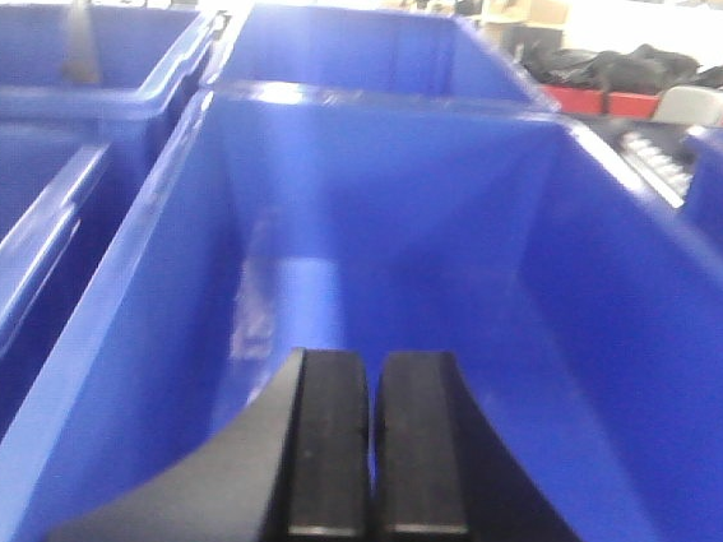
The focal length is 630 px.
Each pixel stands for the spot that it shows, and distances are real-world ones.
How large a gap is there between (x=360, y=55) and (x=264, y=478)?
986 millimetres

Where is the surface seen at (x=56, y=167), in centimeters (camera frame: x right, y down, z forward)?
(-21.8, -7.4, 44.8)

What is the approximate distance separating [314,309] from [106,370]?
1.008 feet

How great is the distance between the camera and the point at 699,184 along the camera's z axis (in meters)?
0.586

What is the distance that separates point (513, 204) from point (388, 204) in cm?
12.3

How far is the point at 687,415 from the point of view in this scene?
1.254 feet

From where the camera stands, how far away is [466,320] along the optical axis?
0.580 meters

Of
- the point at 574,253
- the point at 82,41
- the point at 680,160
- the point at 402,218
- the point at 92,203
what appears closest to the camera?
the point at 92,203

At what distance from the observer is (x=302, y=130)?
572mm

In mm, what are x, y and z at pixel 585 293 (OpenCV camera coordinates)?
(181, 18, 514)

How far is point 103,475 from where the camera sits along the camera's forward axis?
0.886 feet

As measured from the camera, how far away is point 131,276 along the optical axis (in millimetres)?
308

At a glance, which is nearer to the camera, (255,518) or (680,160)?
(255,518)

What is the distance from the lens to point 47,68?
0.733 m

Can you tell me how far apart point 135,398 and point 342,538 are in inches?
10.35

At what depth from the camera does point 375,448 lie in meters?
0.091

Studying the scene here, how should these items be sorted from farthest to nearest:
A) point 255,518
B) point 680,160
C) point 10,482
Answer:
1. point 680,160
2. point 10,482
3. point 255,518

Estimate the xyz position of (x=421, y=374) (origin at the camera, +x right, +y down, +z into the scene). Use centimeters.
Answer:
(1.0, 1.7, 10.6)

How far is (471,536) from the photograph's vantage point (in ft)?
0.232

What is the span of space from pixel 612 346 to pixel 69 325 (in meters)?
0.370

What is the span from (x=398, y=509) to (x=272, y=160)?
532mm

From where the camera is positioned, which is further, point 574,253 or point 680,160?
point 680,160

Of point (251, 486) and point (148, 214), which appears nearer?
point (251, 486)
